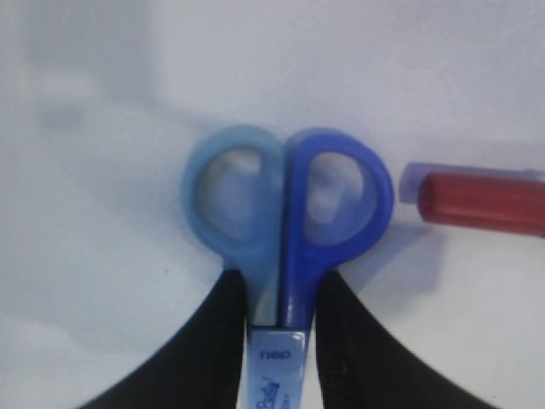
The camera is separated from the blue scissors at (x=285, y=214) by 0.106 m.
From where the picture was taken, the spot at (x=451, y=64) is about 0.096 m away.
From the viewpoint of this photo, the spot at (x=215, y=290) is 0.105 m away.
